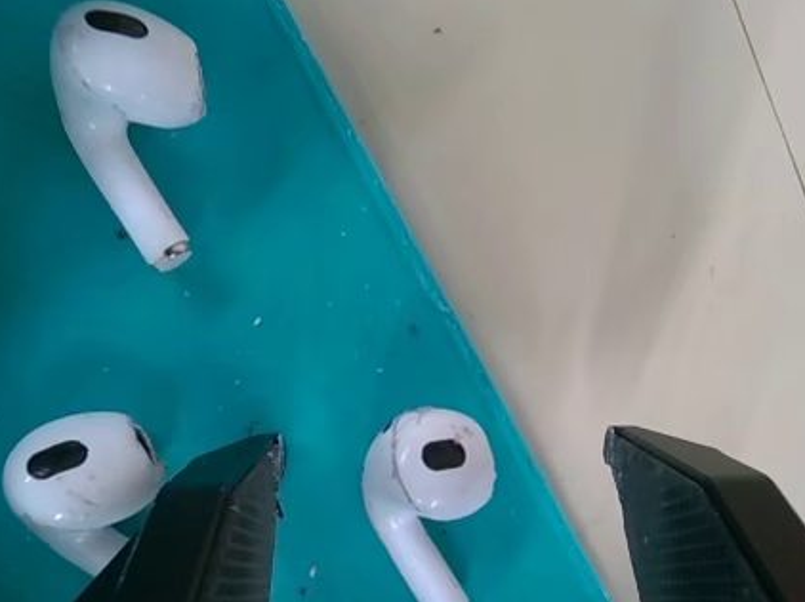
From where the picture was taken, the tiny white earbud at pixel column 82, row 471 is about 10.0 centimetres away.
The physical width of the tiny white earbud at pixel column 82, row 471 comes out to 1.7 centimetres.
